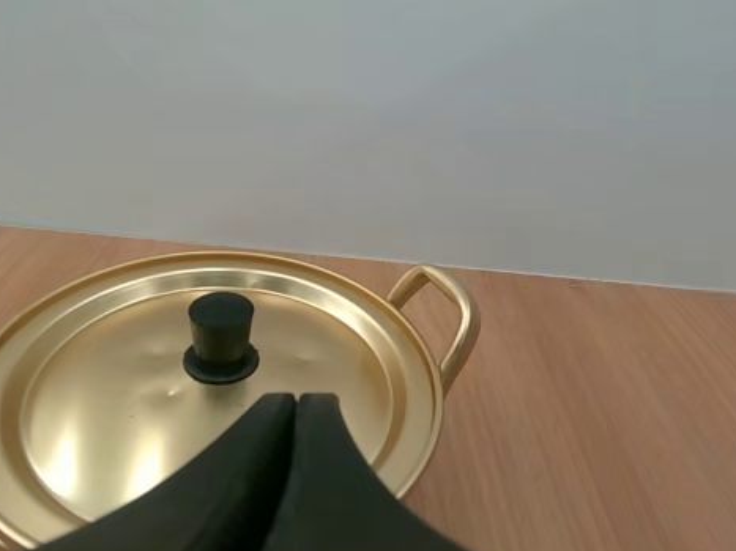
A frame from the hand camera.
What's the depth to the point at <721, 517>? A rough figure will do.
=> 0.29 metres
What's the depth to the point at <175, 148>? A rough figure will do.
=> 0.40 metres
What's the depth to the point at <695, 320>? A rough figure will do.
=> 0.43 metres
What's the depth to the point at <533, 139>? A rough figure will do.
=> 0.40 metres
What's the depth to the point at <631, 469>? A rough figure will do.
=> 0.30 metres
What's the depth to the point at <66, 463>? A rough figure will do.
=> 0.19 metres
